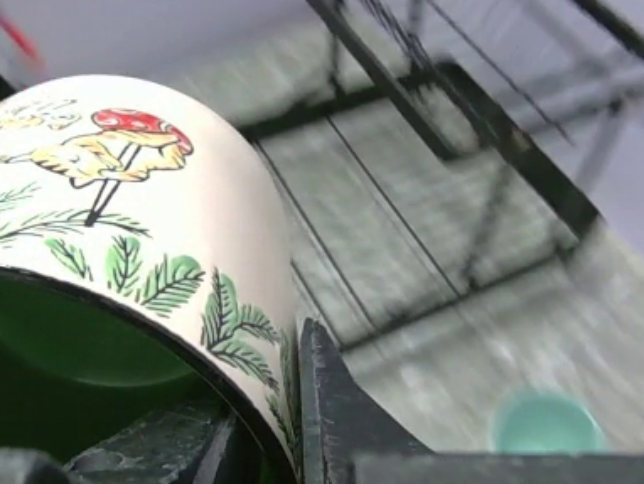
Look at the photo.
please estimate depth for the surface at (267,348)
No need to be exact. 0.11 m
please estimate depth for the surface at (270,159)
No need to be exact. 0.77 m
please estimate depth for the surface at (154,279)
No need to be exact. 0.10 m
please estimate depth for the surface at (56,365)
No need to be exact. 0.17 m
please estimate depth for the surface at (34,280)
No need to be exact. 0.08 m
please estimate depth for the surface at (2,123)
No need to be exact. 0.13 m
